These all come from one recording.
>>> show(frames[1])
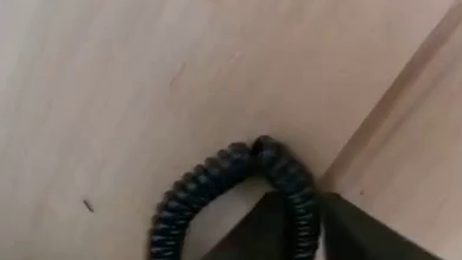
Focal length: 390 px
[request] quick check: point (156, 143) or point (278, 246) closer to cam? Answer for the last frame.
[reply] Point (278, 246)
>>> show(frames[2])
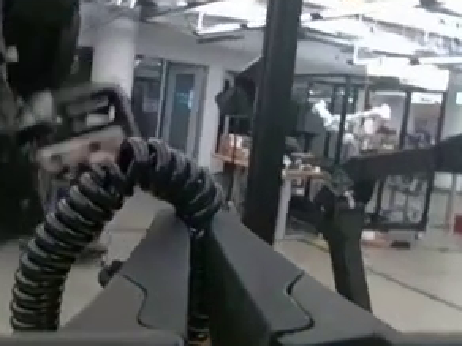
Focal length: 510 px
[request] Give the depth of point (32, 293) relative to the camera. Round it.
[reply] 4 inches
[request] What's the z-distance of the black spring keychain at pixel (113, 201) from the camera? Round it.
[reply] 4 inches
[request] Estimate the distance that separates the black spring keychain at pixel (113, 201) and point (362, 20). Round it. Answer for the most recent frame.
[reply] 232 inches
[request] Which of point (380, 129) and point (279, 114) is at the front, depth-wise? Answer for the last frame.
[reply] Point (279, 114)
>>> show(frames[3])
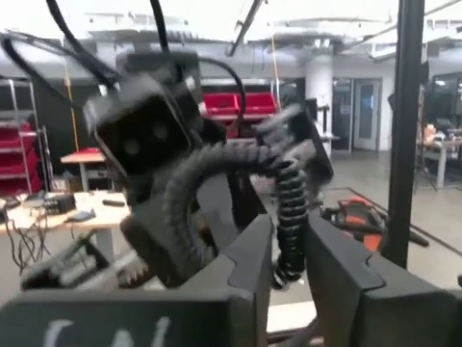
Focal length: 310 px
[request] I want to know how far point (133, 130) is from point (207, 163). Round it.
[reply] 3 inches
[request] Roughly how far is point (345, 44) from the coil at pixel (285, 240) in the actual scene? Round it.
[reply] 227 inches
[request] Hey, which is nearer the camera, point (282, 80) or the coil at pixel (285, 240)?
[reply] The coil at pixel (285, 240)
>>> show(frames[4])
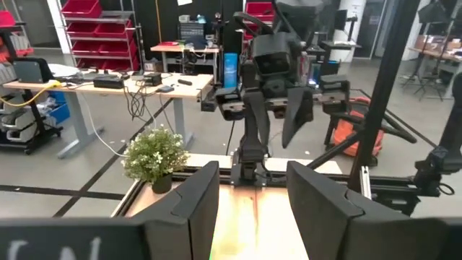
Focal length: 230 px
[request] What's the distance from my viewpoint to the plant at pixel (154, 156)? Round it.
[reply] 27 inches
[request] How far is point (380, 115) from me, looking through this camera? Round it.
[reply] 26 inches
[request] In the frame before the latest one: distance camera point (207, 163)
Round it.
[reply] 4 inches
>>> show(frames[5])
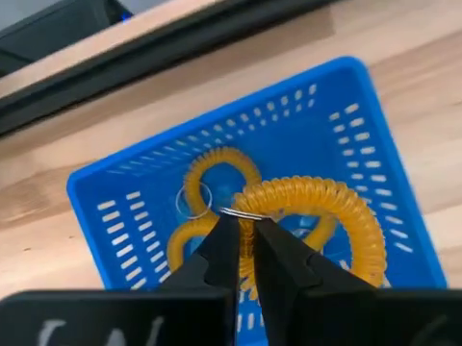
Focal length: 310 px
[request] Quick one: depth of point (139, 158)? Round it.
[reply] 6 inches
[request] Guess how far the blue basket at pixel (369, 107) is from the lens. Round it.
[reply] 5 inches
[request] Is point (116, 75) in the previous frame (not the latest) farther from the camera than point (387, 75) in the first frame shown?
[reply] Yes
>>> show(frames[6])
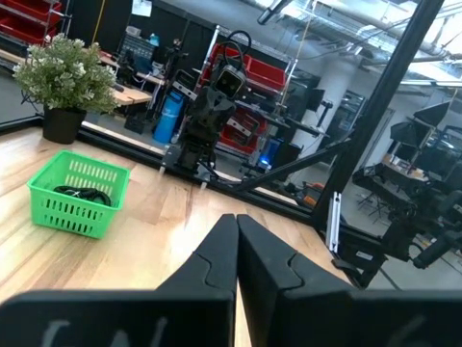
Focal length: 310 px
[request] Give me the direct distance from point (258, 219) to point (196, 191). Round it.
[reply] 6 inches
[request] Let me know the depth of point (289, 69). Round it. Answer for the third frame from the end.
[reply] 12 inches
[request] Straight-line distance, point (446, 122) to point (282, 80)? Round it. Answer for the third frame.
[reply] 113 inches
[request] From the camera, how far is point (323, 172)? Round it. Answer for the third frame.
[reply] 8 inches
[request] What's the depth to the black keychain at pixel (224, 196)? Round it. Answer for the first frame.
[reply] 4 inches
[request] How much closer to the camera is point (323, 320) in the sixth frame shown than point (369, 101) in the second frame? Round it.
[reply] 220 inches
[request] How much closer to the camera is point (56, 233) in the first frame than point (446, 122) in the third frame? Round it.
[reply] 189 inches
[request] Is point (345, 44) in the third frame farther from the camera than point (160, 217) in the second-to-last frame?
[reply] Yes
